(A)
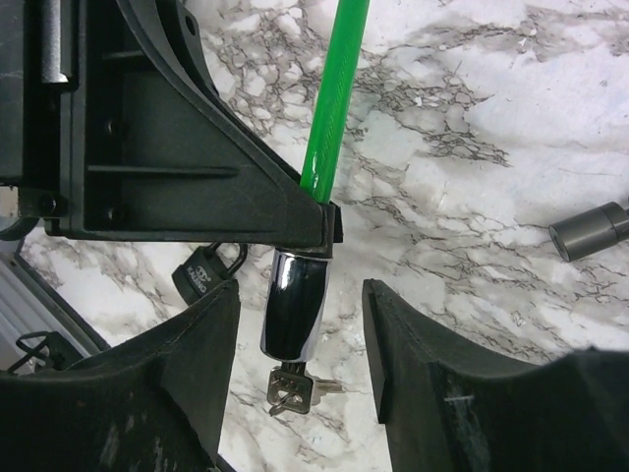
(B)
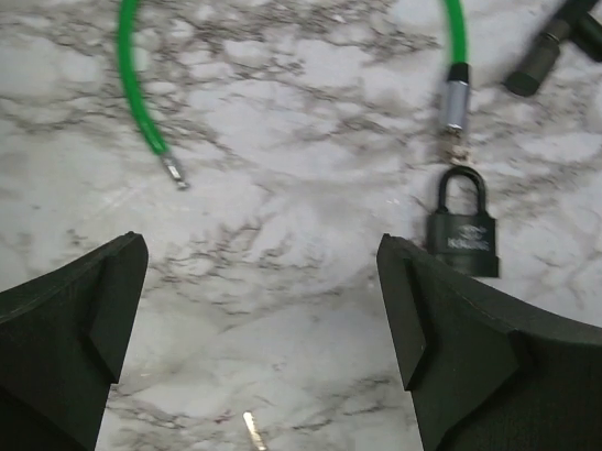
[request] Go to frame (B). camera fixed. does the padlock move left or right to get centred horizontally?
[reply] Left
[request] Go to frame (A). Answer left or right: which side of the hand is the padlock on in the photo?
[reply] Left
